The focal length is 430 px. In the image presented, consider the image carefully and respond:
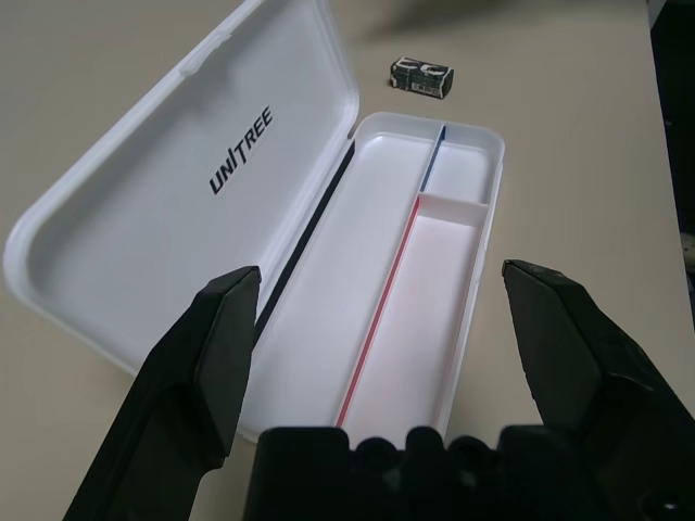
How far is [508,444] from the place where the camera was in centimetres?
6.2

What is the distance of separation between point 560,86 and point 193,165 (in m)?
0.266

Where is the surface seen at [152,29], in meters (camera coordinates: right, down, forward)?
(-0.177, -0.210, 0.381)

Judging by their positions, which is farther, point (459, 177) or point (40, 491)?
point (459, 177)

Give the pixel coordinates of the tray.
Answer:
(396, 292)

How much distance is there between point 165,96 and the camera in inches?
5.69

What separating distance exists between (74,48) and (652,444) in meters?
0.464

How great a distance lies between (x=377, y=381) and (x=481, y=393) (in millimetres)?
42

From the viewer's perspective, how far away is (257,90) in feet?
0.616

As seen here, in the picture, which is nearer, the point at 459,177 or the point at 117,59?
the point at 459,177

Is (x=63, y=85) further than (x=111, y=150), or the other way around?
(x=63, y=85)

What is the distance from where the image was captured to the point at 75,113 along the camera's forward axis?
303 millimetres

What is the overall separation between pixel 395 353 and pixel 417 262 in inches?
1.96

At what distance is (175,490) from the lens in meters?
0.077

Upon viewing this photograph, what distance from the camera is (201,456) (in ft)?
0.280

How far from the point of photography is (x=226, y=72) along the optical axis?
170mm

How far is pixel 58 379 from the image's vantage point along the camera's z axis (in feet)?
0.591

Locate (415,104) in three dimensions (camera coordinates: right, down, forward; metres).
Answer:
(0.045, -0.110, 0.295)
